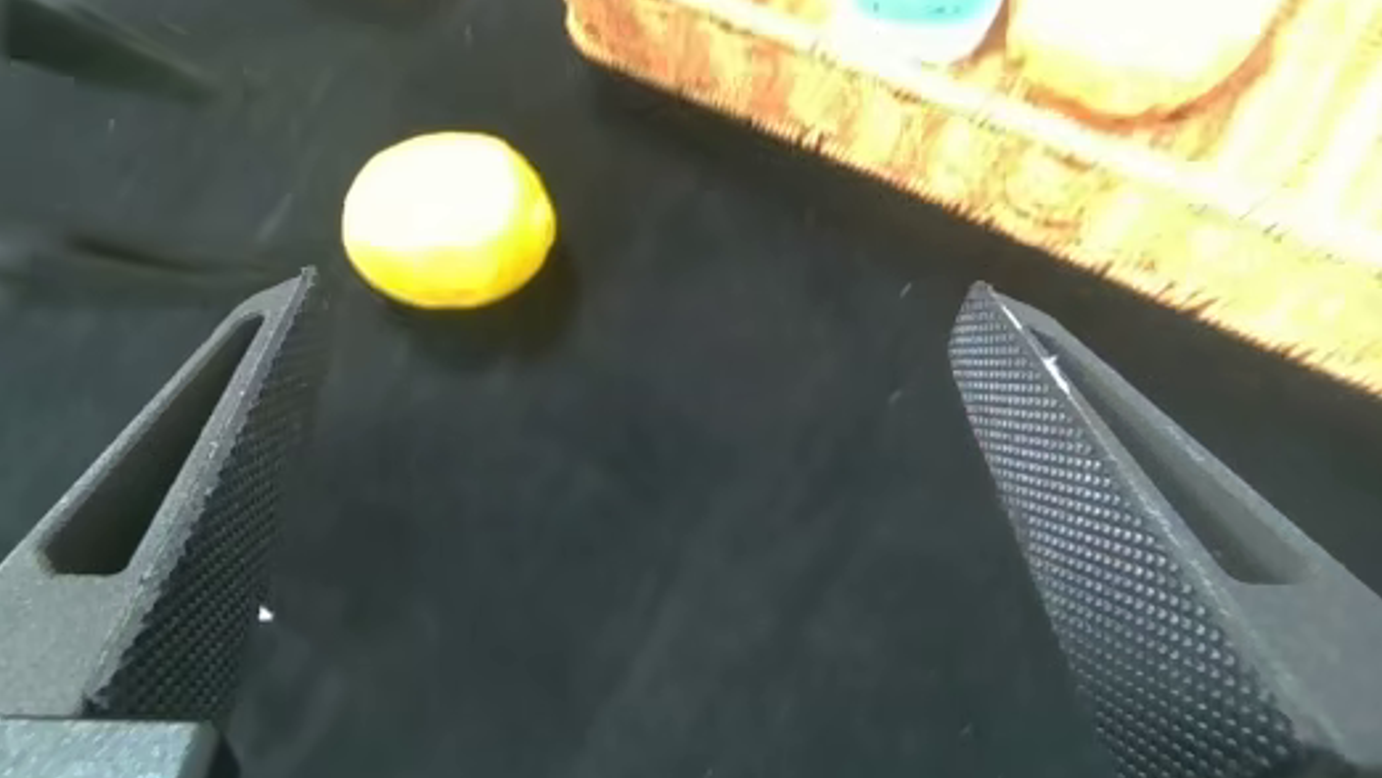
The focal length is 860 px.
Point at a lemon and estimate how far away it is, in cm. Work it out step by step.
Position in the image: (443, 220)
Edge pixels: (342, 220), (557, 220)
Apparent size = 557 - 342 = 215 px
Real size ≈ 8.0 cm
Depth = focal length * real size / apparent size = 860 * 8.0 / 215 = 32.0 cm
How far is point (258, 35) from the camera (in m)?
0.429
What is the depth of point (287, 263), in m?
0.380
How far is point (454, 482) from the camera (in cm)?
32.9
